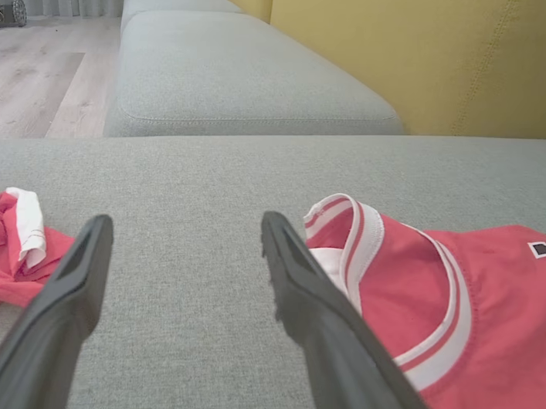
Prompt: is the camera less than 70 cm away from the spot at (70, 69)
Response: No.

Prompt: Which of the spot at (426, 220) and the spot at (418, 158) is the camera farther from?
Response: spot at (418, 158)

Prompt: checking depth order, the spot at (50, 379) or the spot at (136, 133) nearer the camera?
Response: spot at (50, 379)

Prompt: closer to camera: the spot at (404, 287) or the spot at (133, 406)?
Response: spot at (133, 406)

